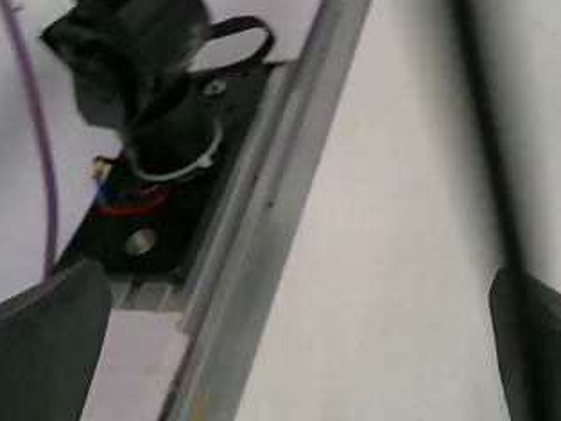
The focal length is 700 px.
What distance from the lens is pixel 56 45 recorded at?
391mm

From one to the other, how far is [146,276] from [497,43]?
287 millimetres

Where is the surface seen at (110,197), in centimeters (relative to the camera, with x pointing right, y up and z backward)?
(-11.6, 0.9, -48.8)

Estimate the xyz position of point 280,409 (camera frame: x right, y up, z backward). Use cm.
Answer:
(0.0, -9.8, -34.6)

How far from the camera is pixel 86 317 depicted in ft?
0.46

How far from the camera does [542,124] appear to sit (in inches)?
16.49

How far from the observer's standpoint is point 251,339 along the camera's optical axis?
0.38m

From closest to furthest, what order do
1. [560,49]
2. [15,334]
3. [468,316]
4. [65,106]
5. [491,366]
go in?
[15,334], [491,366], [468,316], [560,49], [65,106]

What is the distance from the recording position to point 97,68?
1.296 feet

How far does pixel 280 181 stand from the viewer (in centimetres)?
47.0

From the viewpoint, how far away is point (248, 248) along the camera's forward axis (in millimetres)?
436

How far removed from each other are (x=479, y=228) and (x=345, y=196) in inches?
3.45

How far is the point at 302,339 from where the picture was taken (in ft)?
1.21

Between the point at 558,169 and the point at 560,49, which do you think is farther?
the point at 560,49

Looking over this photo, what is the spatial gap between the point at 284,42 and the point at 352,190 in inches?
7.48

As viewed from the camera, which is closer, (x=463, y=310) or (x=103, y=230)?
(x=463, y=310)

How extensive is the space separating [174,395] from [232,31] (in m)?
0.30

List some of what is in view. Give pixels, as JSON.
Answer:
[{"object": "cord", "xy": [472, 51]}]
